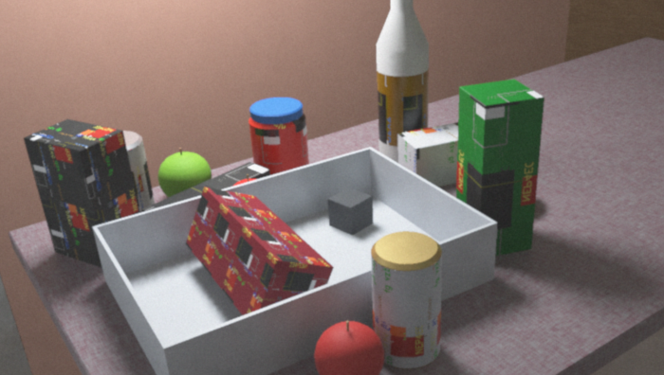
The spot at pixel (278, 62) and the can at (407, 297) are 0.855 m apart.
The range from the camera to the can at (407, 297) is 0.647 m.
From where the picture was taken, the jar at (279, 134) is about 1.022 m away.
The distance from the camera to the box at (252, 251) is 0.731 m.
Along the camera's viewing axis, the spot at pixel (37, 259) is 0.914 m out.
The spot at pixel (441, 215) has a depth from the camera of 0.871 m.
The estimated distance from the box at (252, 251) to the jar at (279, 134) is 0.323 m.
